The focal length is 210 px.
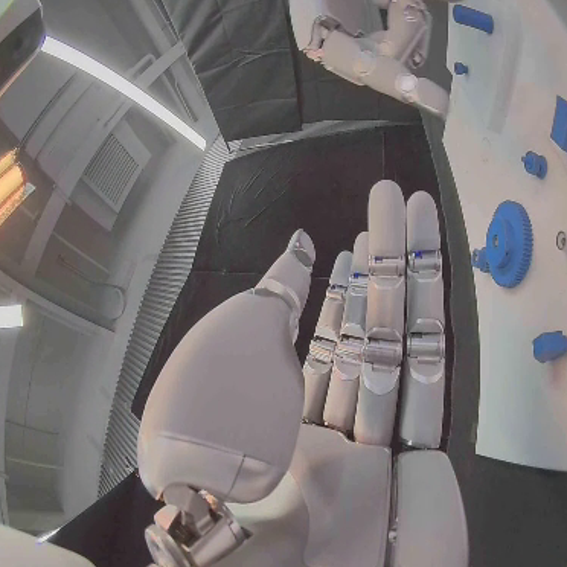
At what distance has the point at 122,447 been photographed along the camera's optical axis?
0.947 metres

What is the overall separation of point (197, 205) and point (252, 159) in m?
0.508

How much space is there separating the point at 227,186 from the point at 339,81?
0.868 m

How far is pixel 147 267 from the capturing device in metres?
1.512

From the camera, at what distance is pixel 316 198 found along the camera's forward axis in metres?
0.952

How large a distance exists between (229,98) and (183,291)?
40.03 inches

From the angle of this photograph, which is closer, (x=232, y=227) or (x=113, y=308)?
(x=232, y=227)

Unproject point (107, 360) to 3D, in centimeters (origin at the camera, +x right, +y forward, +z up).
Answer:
(-147.5, 131.9, -48.6)

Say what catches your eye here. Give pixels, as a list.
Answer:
- gear [505, 246]

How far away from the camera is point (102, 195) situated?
1455 millimetres

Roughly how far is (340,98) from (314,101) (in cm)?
15.5

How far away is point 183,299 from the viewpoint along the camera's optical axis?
3.666ft

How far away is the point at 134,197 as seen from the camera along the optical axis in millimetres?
1730

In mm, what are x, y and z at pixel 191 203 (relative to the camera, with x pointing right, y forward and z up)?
(-739, 1548, 526)

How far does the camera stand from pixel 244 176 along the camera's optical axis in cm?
128.7

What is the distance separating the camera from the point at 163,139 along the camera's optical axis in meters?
1.947

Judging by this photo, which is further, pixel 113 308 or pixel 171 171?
pixel 171 171

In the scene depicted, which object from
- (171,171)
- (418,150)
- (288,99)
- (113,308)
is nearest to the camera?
(418,150)
